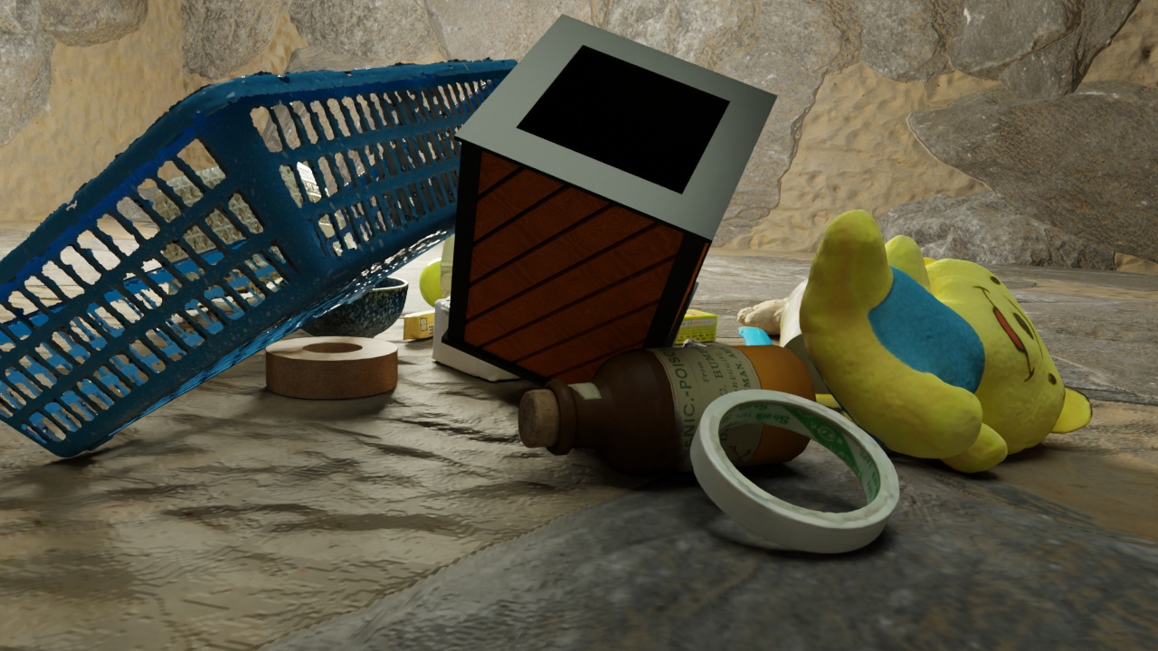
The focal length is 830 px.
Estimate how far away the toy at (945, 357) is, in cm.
50.4
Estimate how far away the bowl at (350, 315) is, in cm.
76.3
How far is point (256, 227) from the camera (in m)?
0.820
